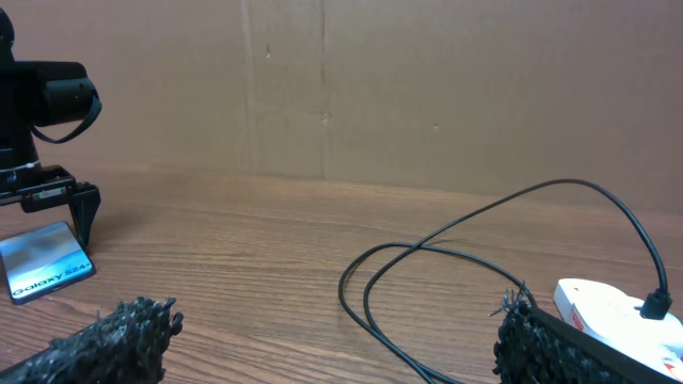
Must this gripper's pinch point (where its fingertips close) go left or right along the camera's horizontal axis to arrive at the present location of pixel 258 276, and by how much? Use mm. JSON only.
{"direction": "left", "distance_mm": 93}

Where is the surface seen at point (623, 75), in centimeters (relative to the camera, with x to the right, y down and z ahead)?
(41.5, -16.8, 49.8)

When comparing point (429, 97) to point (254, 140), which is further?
point (254, 140)

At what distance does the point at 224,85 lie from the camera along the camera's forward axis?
2.110 ft

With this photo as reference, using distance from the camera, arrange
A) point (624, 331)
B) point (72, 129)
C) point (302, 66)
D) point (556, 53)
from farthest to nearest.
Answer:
1. point (72, 129)
2. point (302, 66)
3. point (556, 53)
4. point (624, 331)

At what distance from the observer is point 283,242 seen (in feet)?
1.539

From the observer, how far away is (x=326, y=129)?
0.631 meters

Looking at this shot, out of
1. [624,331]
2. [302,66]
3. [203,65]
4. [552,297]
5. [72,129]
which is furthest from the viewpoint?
[72,129]

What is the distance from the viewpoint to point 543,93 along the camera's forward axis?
1.740 feet

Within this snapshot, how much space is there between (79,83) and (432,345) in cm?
46.9

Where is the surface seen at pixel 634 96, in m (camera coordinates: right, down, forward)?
(0.436, -0.139, 0.505)

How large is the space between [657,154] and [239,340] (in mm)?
648

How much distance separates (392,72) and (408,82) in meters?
0.032

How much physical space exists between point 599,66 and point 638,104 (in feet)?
0.272

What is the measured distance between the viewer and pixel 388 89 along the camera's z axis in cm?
58.0

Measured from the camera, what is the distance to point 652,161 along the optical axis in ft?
1.745

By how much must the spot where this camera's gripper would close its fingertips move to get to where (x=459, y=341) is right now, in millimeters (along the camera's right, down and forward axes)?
(113, 106, 225)

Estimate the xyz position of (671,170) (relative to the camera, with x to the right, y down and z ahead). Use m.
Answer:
(0.515, -0.032, 0.531)

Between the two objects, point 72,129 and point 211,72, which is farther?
point 72,129

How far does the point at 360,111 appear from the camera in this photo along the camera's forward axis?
1.986ft

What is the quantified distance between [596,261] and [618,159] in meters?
0.215

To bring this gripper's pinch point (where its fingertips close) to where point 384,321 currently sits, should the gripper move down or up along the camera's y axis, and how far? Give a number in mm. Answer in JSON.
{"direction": "down", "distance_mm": 95}

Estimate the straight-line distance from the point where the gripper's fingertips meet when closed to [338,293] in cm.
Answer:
29.2

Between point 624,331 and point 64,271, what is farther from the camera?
point 64,271

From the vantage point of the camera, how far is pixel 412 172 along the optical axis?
625 mm

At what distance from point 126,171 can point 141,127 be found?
9.6 centimetres

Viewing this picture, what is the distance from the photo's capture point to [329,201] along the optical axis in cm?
58.4
